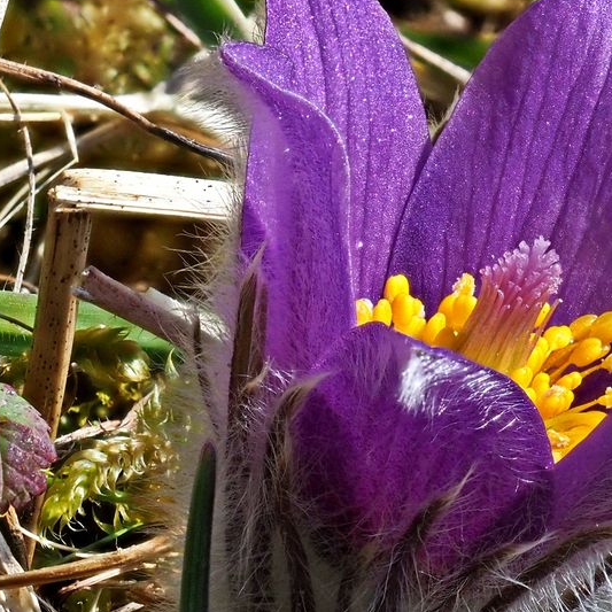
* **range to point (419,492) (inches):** 4.4
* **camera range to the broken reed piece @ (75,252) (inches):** 5.6
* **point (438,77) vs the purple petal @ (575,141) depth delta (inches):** 1.7
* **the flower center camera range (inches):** 5.3
